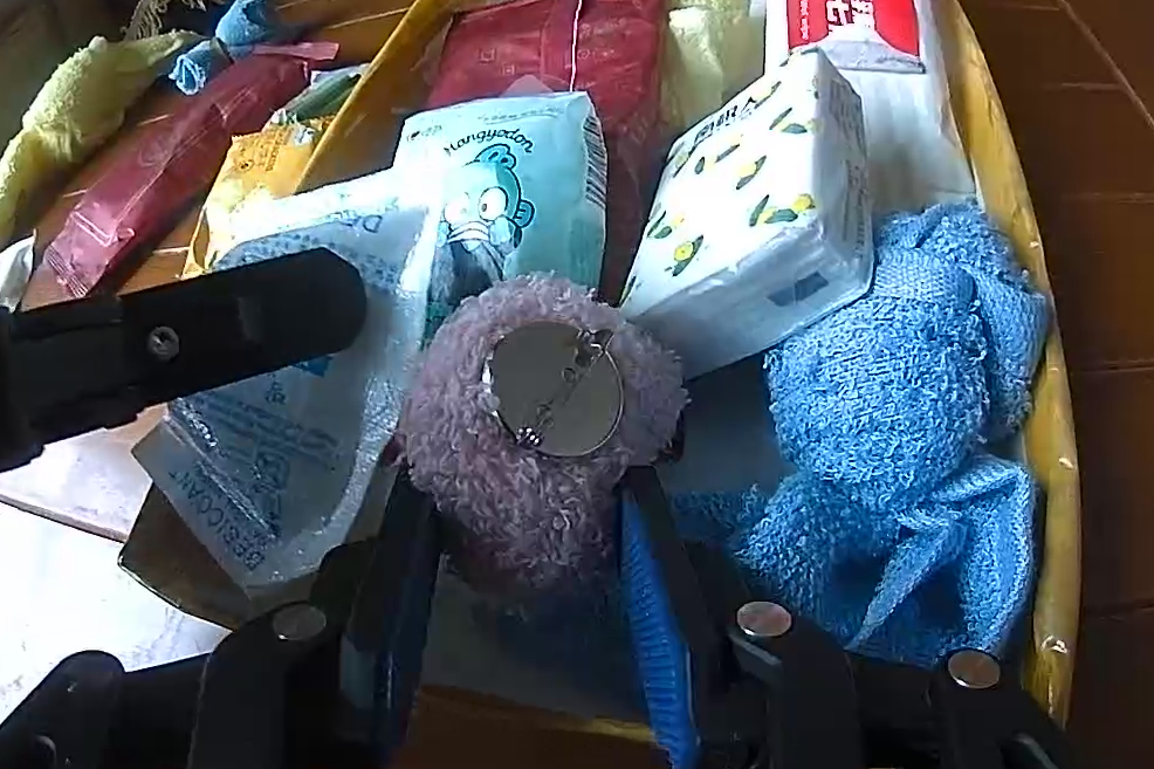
Do you know how wide the round metal pin-back seen at (540, 430) is, in cm? Leave out the unit. 2.2
How much distance separates the camera from the crumpled blue terry cloth seen at (897, 418), in cm? Leave out the unit. 11.2
